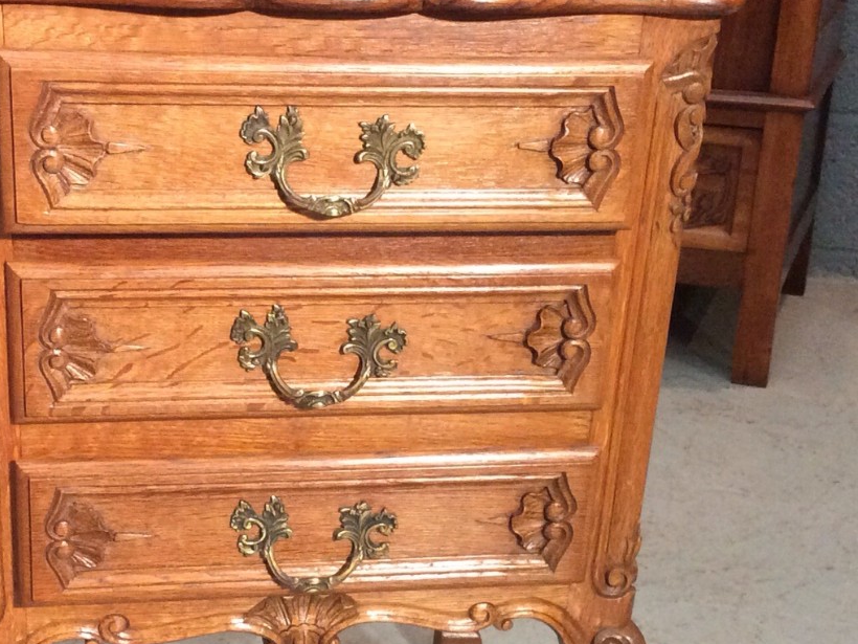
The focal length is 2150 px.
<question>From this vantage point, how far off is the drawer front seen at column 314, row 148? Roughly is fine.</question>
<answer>The depth is 4 ft.</answer>
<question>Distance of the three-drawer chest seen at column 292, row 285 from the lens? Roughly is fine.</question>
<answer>It's roughly 5 ft from the lens.</answer>
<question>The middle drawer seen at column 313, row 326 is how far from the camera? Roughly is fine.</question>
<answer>Looks like 5 ft.</answer>
